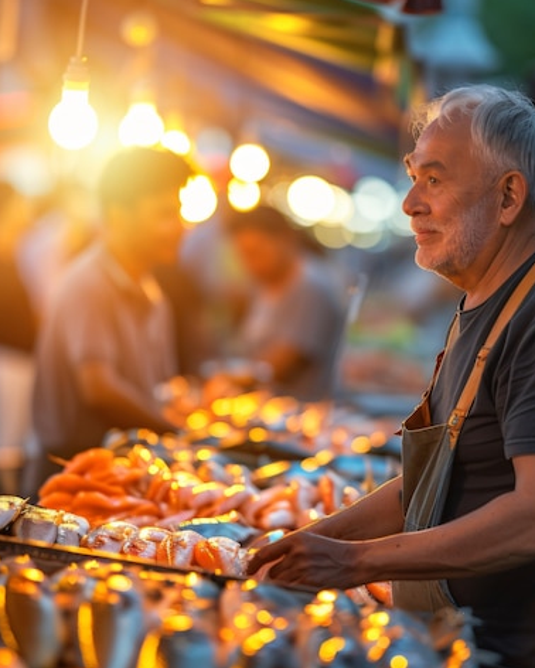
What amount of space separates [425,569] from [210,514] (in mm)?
1267

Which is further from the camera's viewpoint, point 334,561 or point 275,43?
point 275,43

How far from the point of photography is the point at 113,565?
251 centimetres

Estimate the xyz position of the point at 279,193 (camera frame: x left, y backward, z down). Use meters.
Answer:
(-0.12, -12.29, -1.42)

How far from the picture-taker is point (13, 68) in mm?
9963

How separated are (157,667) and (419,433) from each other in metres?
1.25

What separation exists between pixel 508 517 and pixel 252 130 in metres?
7.73

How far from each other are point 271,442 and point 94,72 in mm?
3925

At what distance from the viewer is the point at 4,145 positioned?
28.6ft

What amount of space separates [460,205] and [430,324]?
14020mm

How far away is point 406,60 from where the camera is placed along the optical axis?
27.0 ft

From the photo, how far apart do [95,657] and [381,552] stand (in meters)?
0.86

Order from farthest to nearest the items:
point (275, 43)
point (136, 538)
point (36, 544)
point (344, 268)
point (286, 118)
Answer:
point (344, 268) > point (286, 118) > point (275, 43) > point (136, 538) > point (36, 544)

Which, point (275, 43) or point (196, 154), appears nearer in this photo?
point (275, 43)

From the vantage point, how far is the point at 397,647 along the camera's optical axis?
6.92 ft

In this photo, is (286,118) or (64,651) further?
(286,118)

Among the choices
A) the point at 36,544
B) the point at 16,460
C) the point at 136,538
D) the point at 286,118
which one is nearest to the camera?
the point at 36,544

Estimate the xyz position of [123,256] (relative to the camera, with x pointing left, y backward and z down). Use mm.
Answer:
(704, -5995, -378)

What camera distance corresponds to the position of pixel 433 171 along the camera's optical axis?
3.13m

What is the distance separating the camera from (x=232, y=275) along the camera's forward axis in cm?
1163

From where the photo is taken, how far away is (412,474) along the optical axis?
126 inches

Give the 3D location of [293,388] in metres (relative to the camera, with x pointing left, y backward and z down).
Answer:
(-0.18, -8.28, 0.37)

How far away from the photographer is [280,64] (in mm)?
8774
